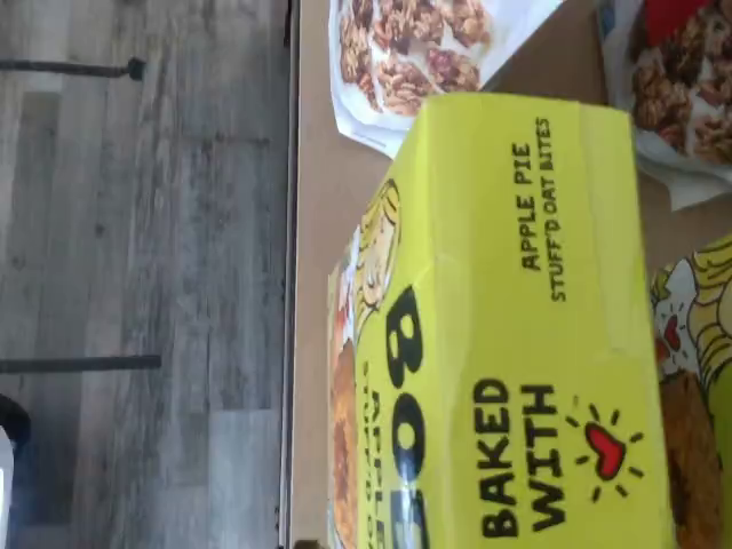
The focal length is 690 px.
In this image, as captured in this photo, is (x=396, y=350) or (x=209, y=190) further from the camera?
(x=209, y=190)

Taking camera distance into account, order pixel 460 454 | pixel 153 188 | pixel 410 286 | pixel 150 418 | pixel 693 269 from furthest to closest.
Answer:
pixel 153 188 > pixel 150 418 > pixel 693 269 > pixel 410 286 > pixel 460 454

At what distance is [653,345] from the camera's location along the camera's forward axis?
0.459 ft

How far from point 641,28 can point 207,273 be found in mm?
815

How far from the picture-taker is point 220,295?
101.8 centimetres

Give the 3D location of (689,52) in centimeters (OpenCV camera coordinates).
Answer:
(12.3, -9.3, 27.4)

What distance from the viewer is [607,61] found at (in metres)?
0.328

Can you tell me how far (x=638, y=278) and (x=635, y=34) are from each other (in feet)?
0.674

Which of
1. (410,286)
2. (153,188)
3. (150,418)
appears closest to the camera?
(410,286)

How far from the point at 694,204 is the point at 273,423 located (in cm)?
76.1

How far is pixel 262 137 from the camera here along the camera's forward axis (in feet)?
3.594

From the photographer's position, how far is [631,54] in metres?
0.307

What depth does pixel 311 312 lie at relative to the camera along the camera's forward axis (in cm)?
28.8

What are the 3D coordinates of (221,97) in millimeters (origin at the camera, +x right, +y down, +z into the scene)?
(-247, -302, 1105)

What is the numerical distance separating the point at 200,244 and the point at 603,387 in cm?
95.5

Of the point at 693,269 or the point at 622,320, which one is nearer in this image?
the point at 622,320

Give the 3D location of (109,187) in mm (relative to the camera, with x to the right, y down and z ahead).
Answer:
(-400, -150, 1039)

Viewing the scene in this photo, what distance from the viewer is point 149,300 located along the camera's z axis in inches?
39.47

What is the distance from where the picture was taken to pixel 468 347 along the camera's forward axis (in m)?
0.135

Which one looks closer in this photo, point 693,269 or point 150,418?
point 693,269

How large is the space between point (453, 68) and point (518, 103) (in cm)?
9.1

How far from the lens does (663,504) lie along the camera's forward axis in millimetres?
131

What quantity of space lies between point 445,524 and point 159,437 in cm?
89.8
